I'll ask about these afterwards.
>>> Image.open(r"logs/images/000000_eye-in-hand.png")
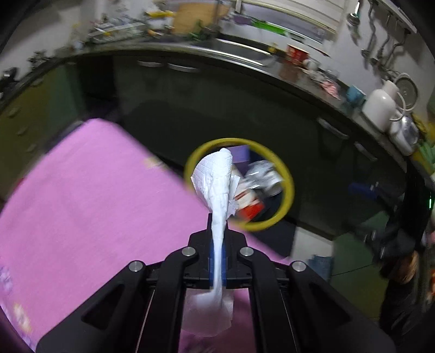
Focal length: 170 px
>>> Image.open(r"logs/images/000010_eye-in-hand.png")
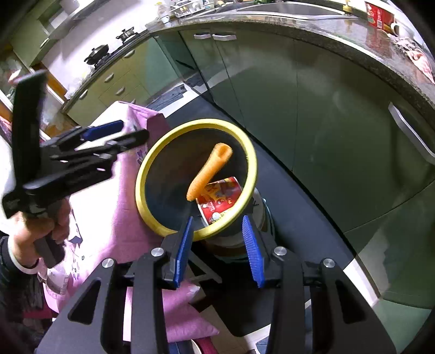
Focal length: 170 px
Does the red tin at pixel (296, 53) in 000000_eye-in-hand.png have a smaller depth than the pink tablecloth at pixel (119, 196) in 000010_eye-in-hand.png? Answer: no
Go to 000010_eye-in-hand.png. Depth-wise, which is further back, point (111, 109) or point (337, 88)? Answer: point (111, 109)
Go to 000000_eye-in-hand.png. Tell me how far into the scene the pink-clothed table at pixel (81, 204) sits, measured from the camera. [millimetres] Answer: 203 mm
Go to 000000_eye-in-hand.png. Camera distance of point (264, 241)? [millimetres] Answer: 925 mm
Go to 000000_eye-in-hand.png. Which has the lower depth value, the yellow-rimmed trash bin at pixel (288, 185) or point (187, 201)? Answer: point (187, 201)
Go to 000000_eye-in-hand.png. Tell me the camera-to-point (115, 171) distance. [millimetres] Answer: 249 mm
